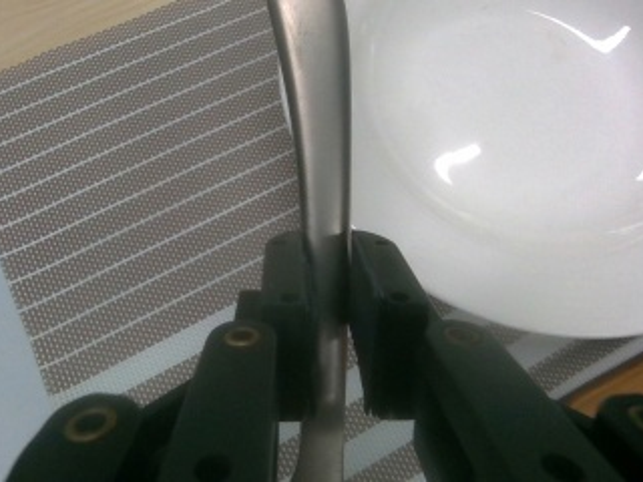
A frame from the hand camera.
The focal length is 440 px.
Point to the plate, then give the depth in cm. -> <541, 151>, 20.2 centimeters
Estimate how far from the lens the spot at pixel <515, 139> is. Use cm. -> 20.3
